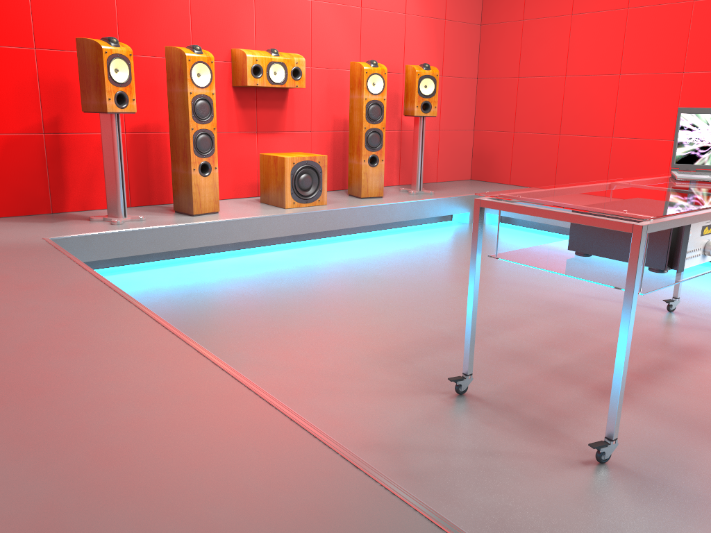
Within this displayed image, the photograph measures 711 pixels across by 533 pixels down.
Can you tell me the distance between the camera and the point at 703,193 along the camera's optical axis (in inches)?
81.6

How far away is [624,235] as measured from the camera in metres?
1.91

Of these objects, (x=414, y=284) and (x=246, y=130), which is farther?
(x=246, y=130)

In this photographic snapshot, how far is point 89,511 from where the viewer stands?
108cm

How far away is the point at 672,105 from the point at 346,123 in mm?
2554

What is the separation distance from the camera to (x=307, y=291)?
3.26 metres

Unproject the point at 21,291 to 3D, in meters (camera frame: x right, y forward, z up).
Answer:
(-1.26, 2.32, -0.09)

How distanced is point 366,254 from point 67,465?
118 inches

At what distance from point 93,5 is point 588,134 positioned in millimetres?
3933

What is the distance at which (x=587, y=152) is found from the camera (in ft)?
17.4

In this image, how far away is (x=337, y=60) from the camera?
5047 millimetres

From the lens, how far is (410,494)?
1.14 m

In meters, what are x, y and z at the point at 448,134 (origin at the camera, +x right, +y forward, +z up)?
(0.91, 6.02, 1.29)

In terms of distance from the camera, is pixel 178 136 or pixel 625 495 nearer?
pixel 625 495

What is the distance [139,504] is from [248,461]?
222 millimetres

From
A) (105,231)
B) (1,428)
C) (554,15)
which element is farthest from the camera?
(554,15)

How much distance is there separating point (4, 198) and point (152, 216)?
867 millimetres

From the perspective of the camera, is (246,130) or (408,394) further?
(246,130)

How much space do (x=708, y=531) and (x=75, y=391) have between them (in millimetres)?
1557

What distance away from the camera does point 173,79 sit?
382cm

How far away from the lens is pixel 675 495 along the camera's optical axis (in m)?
1.58

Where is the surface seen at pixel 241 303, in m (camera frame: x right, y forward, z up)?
(-0.56, 3.03, -0.18)

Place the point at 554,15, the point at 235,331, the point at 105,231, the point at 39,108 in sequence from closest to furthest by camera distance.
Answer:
1. the point at 235,331
2. the point at 105,231
3. the point at 39,108
4. the point at 554,15
